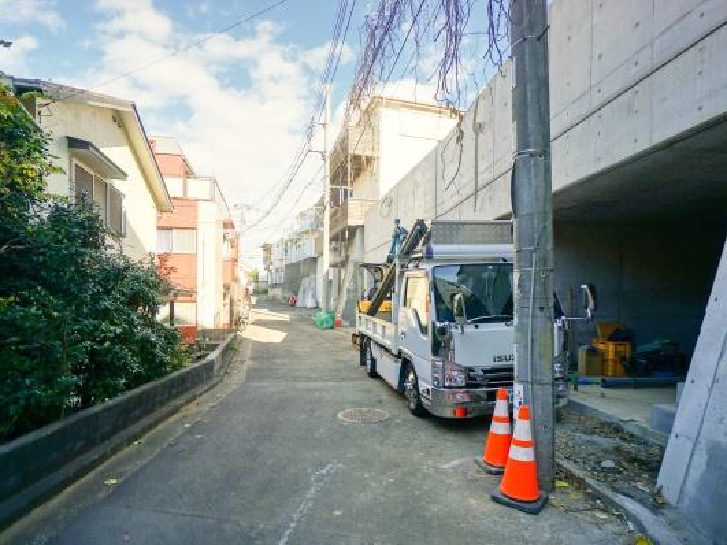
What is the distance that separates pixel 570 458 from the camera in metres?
4.96

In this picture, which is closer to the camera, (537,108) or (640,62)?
(537,108)

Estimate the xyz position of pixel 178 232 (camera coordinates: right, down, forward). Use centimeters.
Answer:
(-865, -189, 2180)

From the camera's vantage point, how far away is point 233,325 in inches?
1032

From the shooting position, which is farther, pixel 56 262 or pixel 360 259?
pixel 360 259

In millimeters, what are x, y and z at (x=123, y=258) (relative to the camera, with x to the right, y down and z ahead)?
(-3607, -216, 7037)

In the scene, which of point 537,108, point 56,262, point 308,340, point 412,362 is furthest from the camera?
point 308,340

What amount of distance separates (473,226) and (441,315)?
1627 mm

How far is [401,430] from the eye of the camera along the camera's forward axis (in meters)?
6.26

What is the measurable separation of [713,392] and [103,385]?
21.0ft

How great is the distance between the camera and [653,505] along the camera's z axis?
369 cm

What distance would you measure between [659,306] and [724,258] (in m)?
7.18

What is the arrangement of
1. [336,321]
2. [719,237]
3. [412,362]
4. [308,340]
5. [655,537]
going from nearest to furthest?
[655,537]
[412,362]
[719,237]
[308,340]
[336,321]

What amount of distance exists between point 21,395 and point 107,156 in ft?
26.0

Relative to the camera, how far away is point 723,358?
3.70m

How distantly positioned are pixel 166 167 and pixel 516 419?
22896mm

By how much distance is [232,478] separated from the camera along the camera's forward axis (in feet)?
15.2

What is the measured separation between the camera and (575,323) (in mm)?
10006

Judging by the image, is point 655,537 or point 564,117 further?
point 564,117

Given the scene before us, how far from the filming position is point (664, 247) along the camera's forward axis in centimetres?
1049

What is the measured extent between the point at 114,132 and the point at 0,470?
31.7 ft

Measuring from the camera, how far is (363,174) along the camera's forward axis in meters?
27.8

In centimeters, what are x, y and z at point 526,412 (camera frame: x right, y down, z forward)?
(149, 128, 411)
